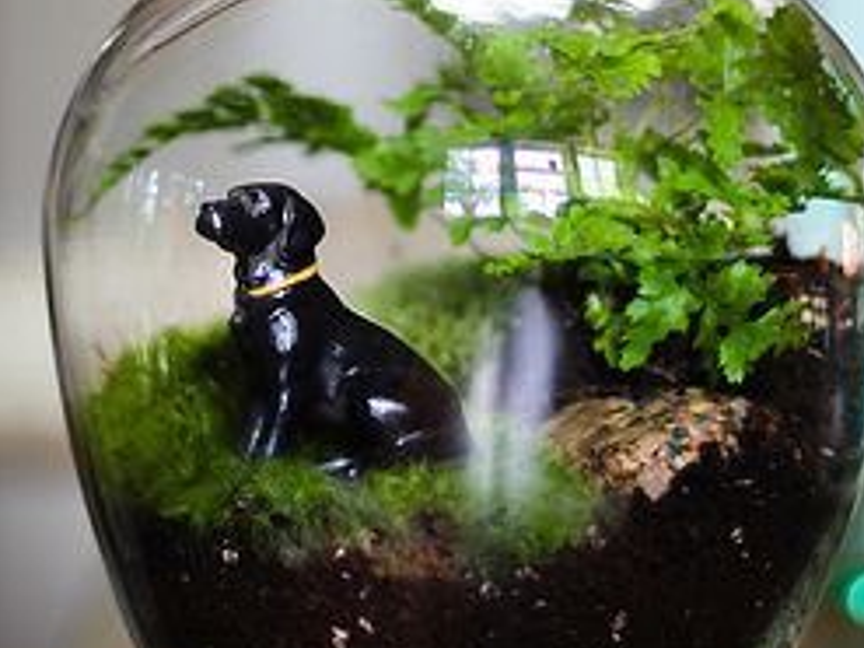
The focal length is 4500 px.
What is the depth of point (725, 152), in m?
0.830
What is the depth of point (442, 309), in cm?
82.5
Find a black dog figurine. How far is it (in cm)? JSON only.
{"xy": [320, 348], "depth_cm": 81.1}
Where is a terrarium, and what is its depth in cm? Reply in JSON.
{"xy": [477, 253], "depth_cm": 82.5}
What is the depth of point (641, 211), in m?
0.818
